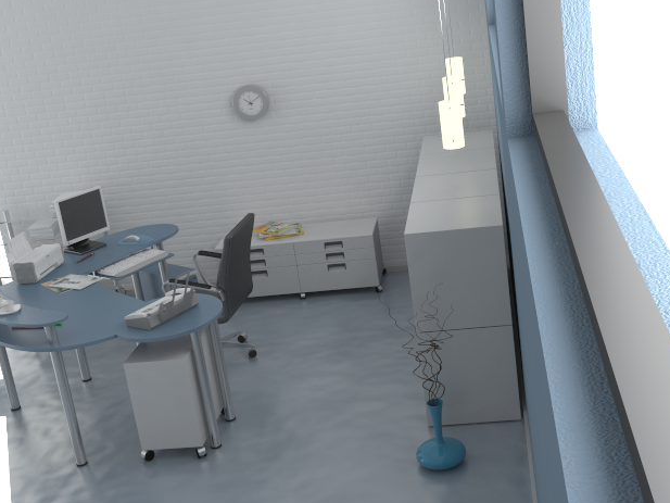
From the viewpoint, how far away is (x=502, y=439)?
5.20 meters

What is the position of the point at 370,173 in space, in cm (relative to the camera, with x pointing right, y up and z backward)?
(28, 62, -763)

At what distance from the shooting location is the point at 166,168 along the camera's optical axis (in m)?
7.84

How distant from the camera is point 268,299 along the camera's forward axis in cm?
768

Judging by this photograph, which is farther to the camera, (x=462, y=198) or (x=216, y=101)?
(x=216, y=101)

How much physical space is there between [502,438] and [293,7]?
3.73 m

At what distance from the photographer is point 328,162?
7647mm

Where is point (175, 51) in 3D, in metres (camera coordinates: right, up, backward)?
(-1.24, 1.55, -7.51)

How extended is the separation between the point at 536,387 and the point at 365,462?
2977 mm

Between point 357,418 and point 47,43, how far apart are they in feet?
13.2

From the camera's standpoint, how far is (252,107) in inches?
296

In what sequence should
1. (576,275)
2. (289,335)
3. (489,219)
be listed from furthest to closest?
1. (289,335)
2. (489,219)
3. (576,275)

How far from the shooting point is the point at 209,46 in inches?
294

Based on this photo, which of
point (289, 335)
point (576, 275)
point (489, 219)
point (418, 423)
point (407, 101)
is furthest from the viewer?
point (407, 101)

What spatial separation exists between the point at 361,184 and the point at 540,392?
5.65 m

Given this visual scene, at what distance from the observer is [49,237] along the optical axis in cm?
776

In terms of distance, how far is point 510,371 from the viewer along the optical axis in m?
5.26

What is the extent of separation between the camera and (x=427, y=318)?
205 inches

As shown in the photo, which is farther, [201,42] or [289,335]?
[201,42]

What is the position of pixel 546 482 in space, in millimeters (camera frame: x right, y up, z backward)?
(504, -550, -2296)

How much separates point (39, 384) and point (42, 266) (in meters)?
0.86

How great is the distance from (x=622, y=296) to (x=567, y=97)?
1604mm

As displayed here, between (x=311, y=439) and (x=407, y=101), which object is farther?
(x=407, y=101)
